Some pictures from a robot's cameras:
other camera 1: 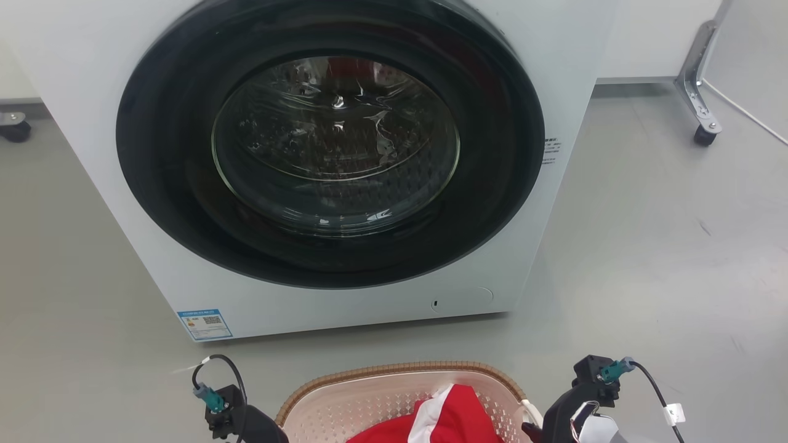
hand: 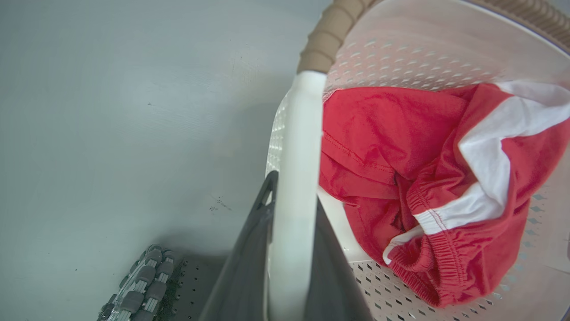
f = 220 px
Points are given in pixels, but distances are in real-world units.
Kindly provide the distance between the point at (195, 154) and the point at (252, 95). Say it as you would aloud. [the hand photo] five inches
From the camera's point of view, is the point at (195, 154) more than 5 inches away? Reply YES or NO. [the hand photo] YES
